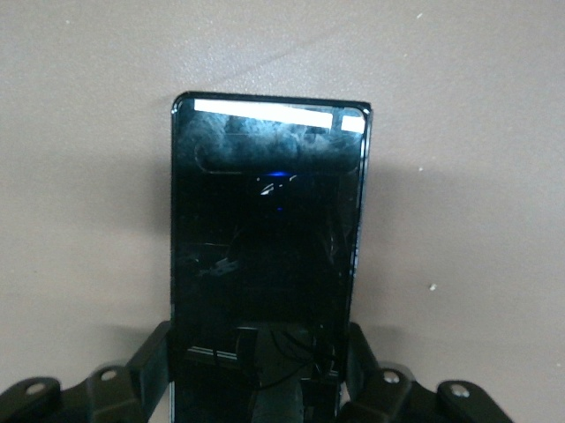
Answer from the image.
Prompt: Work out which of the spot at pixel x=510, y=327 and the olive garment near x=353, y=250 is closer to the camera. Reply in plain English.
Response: I can't answer that: there isn't an olive garment in the photo.

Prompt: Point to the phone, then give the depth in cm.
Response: x=269, y=220, 12.5 cm

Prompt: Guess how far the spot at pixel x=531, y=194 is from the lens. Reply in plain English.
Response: The z-distance from the camera to the spot at pixel x=531, y=194 is 13.5 cm.

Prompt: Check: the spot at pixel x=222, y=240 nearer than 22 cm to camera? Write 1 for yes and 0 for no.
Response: 1

